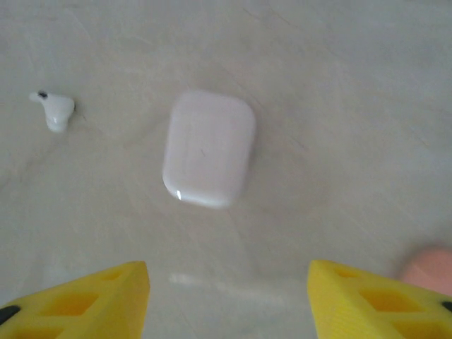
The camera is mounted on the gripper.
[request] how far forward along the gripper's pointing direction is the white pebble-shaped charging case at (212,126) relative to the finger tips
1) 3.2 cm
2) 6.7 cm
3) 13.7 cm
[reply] 2
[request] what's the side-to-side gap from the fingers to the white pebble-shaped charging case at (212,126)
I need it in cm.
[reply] left: 0.7 cm
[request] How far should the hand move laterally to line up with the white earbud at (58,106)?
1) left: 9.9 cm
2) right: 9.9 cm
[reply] 1
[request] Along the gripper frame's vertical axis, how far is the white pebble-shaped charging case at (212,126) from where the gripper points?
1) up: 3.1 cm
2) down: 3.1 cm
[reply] 1
